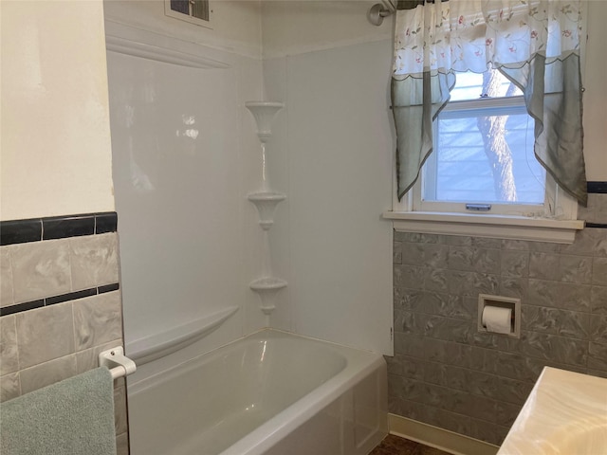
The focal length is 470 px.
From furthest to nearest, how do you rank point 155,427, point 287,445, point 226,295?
point 226,295 > point 155,427 > point 287,445

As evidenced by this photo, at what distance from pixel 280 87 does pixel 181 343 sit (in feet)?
4.75

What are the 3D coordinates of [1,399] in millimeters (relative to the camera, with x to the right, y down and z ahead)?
(-557, 318, 866)

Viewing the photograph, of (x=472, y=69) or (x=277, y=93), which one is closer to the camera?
(x=472, y=69)

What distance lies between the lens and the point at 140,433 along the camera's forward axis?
2006mm

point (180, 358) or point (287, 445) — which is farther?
point (180, 358)

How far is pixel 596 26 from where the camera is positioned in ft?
5.78

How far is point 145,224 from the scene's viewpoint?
6.91ft

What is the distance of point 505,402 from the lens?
6.89 ft

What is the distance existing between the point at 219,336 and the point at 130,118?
3.90ft

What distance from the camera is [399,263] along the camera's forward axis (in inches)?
90.7

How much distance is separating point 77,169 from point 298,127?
1.71m

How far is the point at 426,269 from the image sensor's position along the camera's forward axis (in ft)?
7.30

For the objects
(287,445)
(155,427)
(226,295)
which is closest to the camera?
(287,445)

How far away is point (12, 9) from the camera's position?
84 centimetres

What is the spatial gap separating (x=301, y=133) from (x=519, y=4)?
3.85 feet

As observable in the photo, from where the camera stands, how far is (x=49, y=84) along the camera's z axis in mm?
899

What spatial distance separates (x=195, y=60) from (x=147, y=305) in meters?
1.18

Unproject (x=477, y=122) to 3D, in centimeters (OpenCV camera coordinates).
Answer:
(78, -47, 211)

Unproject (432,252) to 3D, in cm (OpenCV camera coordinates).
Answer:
(60, 12, 220)

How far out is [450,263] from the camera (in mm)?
2162

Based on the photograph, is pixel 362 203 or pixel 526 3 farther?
pixel 362 203

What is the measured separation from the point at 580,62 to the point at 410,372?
155cm
